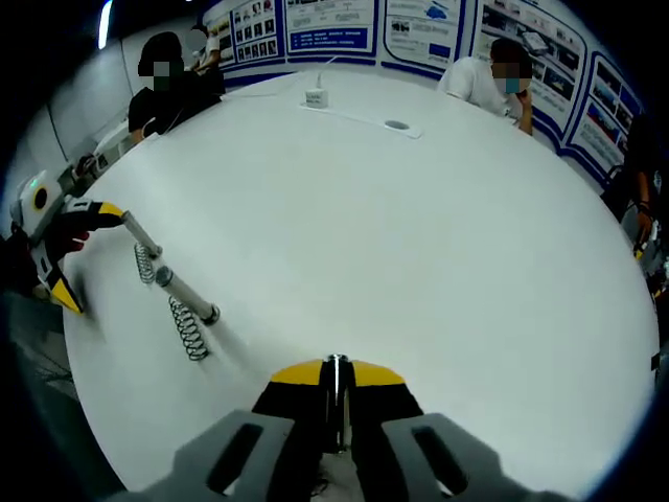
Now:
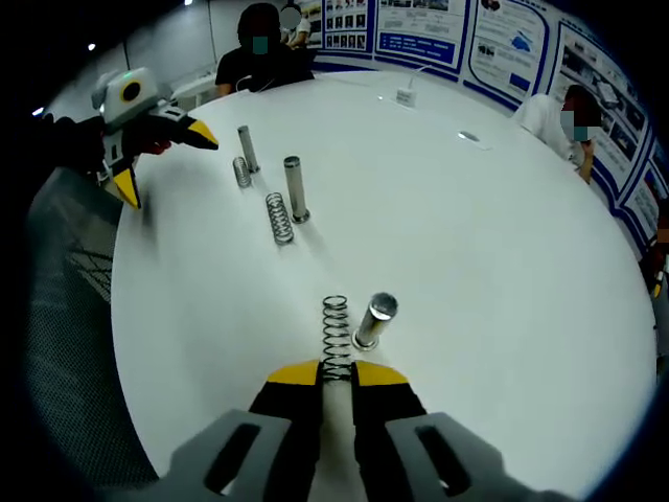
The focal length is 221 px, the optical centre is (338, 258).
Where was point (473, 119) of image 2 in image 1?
[397, 103]
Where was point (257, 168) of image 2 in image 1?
[159, 249]
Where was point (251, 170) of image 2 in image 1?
[153, 256]
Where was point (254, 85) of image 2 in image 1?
[160, 126]
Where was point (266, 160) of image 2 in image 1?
[168, 233]
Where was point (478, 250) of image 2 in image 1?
[434, 289]
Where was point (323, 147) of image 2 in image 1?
[225, 197]
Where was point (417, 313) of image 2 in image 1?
hidden
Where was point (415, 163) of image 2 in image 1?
[336, 186]
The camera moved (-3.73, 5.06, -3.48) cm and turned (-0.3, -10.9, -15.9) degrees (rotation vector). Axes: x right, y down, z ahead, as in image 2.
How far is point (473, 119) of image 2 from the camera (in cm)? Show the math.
Same point in image 1: (397, 103)
Lens distortion: too large to triangulate
Depth by eye ≈ 40.3 cm
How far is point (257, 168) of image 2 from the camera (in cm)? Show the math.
Same point in image 1: (159, 249)
Lens distortion: too large to triangulate
Depth by eye ≈ 22.8 cm
